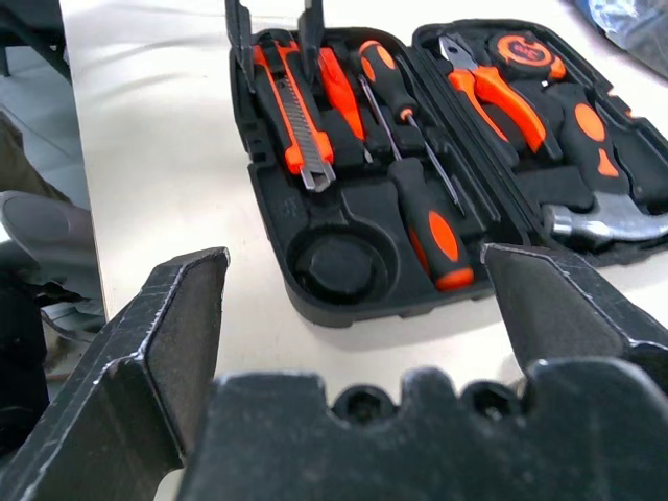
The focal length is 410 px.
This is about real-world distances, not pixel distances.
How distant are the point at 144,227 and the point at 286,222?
0.085 metres

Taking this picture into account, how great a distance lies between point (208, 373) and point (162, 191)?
19.9cm

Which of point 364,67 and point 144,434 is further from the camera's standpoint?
point 364,67

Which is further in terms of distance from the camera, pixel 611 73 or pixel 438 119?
pixel 611 73

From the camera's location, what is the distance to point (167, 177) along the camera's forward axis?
262 millimetres

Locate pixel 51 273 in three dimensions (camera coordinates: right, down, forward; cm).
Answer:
(-25.5, 2.3, 37.8)

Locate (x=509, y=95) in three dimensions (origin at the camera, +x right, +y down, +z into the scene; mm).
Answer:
(129, -111, 302)

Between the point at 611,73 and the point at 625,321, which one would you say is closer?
the point at 625,321

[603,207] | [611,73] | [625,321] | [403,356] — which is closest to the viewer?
[625,321]

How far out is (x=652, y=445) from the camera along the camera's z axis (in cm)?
4.3

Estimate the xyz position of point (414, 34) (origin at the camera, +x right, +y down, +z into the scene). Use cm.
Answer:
(6.9, -17.5, 34.1)

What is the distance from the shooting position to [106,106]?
0.292 metres

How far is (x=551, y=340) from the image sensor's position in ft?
0.249

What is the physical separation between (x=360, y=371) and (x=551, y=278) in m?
0.145

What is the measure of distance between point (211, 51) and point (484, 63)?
0.721 feet

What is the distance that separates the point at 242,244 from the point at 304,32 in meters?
0.149

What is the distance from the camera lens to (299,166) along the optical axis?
0.778 ft

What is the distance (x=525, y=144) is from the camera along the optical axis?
0.288 meters

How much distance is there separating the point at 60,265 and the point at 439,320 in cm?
34.4

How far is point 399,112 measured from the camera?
292 mm

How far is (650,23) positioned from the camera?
36.7 centimetres

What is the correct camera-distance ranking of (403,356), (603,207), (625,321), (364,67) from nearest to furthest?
(625,321), (403,356), (603,207), (364,67)

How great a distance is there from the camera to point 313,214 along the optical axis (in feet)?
0.770
